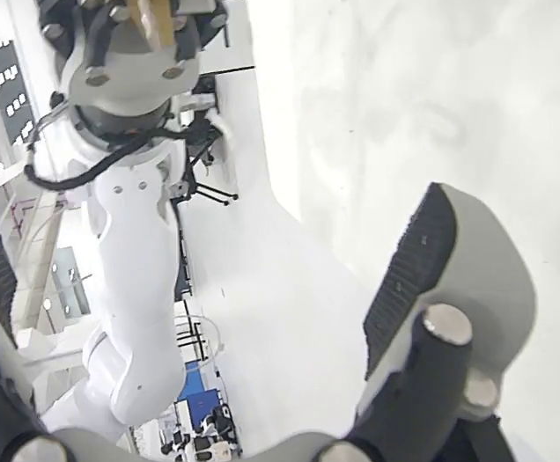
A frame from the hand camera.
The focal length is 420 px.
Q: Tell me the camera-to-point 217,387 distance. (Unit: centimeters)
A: 624.7
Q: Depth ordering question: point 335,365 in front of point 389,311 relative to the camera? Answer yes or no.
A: no
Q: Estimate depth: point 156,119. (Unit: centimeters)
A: 28.1
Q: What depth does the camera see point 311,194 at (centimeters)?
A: 53.4
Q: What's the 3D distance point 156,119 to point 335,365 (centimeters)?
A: 235.8
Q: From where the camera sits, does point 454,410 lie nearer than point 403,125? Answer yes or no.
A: yes
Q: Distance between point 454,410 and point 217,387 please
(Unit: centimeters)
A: 659.1
